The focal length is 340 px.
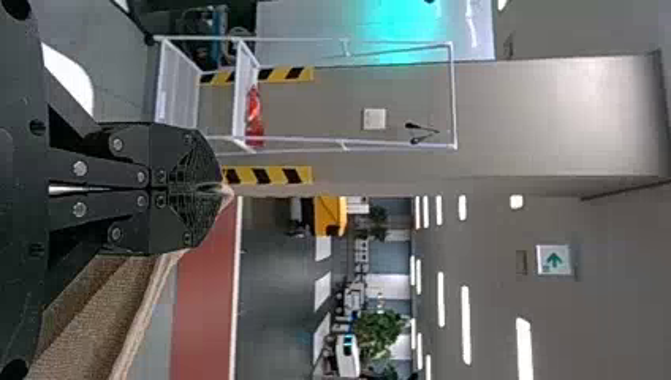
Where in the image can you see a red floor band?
(201,315)

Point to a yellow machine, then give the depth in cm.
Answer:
(331, 216), 449.8 cm

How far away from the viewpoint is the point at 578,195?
2318 mm

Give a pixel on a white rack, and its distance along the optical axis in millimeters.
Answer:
[174, 91], 1876 millimeters

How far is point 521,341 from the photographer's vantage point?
3491 mm

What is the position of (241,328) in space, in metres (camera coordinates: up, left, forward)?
(-1.243, 0.837, 3.030)

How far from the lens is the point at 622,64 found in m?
1.829

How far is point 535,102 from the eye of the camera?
6.085 feet

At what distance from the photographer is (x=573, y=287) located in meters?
2.611

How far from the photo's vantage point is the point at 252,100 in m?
1.837

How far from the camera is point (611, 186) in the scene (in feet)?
6.422

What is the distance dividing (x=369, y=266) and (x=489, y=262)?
9.022 m

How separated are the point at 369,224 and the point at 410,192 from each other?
36.617ft

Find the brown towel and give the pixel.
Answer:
[102, 322]

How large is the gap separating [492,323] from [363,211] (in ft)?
15.963

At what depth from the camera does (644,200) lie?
1920 millimetres

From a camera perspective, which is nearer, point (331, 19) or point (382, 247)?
point (331, 19)

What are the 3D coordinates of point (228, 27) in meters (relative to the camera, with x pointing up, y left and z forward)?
(1.099, 0.730, 2.328)

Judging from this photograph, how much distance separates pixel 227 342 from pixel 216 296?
0.461 m

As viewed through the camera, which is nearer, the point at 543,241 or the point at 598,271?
the point at 598,271

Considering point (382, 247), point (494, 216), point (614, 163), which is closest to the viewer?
point (614, 163)
